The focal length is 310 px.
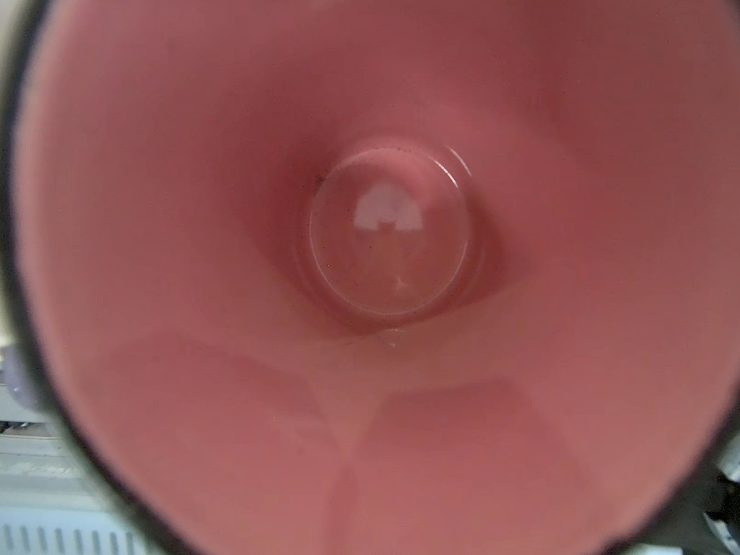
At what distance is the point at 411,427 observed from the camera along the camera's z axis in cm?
7.6

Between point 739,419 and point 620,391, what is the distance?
0.049 feet

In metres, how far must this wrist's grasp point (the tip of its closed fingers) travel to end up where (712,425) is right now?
0.074

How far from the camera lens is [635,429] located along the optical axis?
0.053 metres

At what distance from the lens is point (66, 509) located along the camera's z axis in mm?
200

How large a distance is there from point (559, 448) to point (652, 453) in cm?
1.4

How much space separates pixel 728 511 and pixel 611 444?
0.579 ft

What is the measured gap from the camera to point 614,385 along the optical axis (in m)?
0.059

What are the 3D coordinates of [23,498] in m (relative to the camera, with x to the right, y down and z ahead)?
(-0.204, 0.123, 0.201)

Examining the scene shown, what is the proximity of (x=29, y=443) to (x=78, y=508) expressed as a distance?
4.6 cm

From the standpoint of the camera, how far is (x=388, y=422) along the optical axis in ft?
0.259

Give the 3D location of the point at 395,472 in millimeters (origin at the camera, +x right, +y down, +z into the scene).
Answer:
(5, 37, 65)

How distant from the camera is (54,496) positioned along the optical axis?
0.655 ft

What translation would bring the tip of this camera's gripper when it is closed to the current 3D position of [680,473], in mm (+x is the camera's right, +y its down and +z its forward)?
(44, -18, -50)

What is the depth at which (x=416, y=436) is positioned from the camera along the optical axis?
73mm

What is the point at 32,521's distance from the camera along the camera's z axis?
0.202m

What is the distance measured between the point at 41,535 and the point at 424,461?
27.1cm

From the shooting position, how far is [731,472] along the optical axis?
0.470ft

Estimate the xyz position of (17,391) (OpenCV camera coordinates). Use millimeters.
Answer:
(-203, 61, 193)
